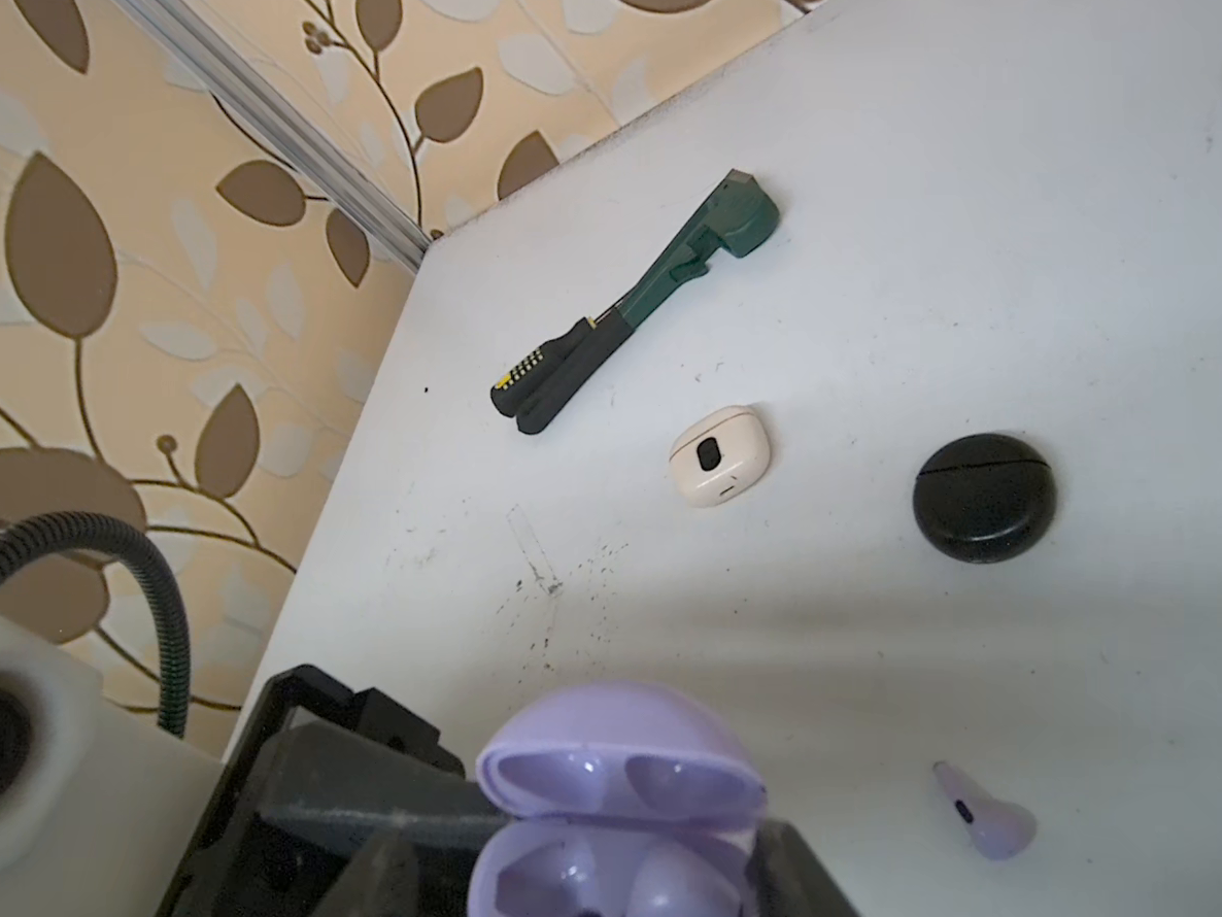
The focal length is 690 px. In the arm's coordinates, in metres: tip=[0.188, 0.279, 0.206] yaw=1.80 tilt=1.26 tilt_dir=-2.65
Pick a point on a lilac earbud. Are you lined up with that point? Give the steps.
Lilac earbud: at (684, 910)
Going straight down, the gripper lands at: (647, 886)
Offset right in the picture ≈ 0.005 m
Offset up in the picture ≈ -0.003 m
Picture right, in the arm's axes = (cos(yaw), sin(yaw)) = (cos(1.80), sin(1.80)) = (-0.227, 0.974)
Picture up, in the arm's axes = (-sin(yaw), cos(yaw)) = (-0.974, -0.227)
Move = offset right × picture right + offset up × picture up = 0.005 × (-0.227, 0.974) + (-0.003) × (-0.974, -0.227) = (0.002, 0.006) m
Target = tip + move = (0.188, 0.279) + (0.002, 0.006) = (0.190, 0.285) m
Distance to move = √(0.002² + 0.006²) = 0.006 m
Lined up (within 0.02 m)? 0.006 < 0.02, so yes
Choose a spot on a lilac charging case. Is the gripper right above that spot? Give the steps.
Lilac charging case: at (608, 888)
Going straight down, the gripper lands at: (647, 886)
Offset right in the picture ≈ -0.007 m
Offset up in the picture ≈ 0.001 m
Picture right, in the arm's axes = (cos(yaw), sin(yaw)) = (cos(1.80), sin(1.80)) = (-0.227, 0.974)
Picture up, in the arm's axes = (-sin(yaw), cos(yaw)) = (-0.974, -0.227)
Move = offset right × picture right + offset up × picture up = -0.007 × (-0.227, 0.974) + 0.001 × (-0.974, -0.227) = (0.001, -0.007) m
Target = tip + move = (0.188, 0.279) + (0.001, -0.007) = (0.189, 0.272) m
Distance to move = √(0.001² + (-0.007)²) = 0.007 m
Lined up (within 0.02 m)? 0.007 < 0.02, so yes
